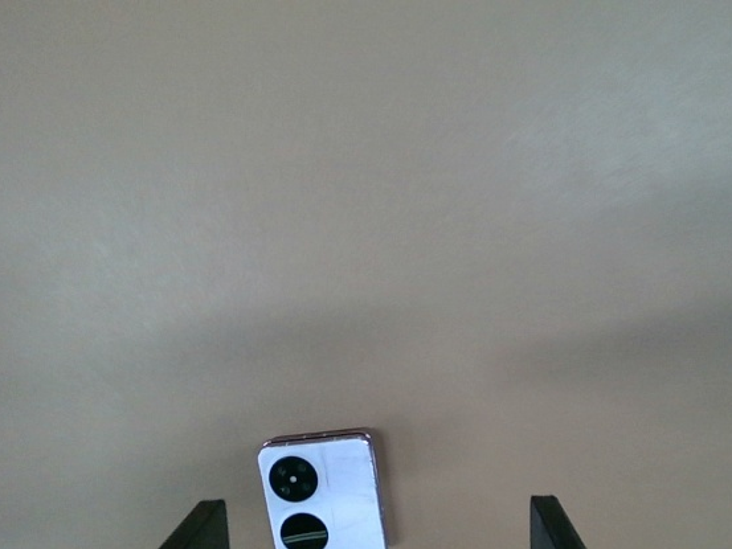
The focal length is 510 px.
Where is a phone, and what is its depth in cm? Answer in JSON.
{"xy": [318, 475], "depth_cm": 32.6}
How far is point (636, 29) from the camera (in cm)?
29.3
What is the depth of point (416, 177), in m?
0.311
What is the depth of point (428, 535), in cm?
34.7
